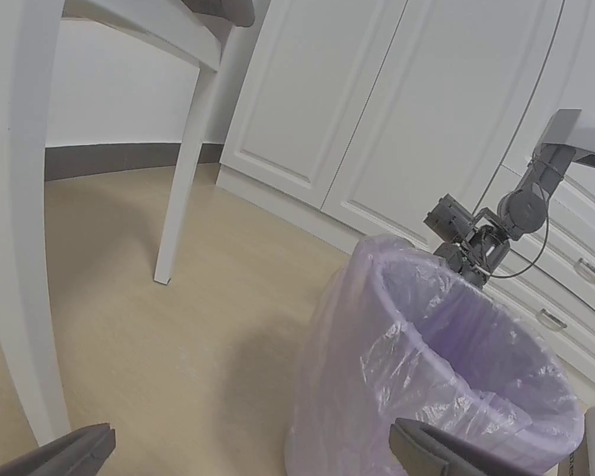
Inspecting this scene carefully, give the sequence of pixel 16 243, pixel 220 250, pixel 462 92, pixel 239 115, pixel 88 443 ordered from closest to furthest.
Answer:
pixel 88 443, pixel 16 243, pixel 220 250, pixel 462 92, pixel 239 115

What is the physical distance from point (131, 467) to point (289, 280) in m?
0.505

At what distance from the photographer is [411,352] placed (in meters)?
0.167

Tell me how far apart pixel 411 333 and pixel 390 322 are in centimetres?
1.5

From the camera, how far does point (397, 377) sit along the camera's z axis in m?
0.168

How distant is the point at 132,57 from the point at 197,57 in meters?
0.667

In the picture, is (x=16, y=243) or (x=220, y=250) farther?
(x=220, y=250)

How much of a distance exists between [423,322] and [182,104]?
104.8 centimetres

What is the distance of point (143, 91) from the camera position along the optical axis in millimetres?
825

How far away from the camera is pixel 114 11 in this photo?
4.61 inches

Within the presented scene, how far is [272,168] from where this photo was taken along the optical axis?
39.11 inches

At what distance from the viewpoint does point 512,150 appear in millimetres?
740

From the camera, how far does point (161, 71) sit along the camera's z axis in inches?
33.48

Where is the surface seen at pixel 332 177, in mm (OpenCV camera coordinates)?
(107, -184, 935)

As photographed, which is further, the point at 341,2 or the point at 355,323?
the point at 341,2

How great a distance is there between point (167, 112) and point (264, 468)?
1.063m

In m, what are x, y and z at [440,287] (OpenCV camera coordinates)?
(0.162, 0.052, 0.331)

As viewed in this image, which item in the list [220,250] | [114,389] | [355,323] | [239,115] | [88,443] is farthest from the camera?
[239,115]

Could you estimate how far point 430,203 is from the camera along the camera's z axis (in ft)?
2.829

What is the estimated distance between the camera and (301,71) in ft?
2.904

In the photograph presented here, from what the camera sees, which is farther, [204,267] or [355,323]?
[204,267]

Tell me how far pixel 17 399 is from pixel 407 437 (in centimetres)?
36.7

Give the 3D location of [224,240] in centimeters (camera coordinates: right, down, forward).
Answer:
(-17.7, 0.5, 73.0)
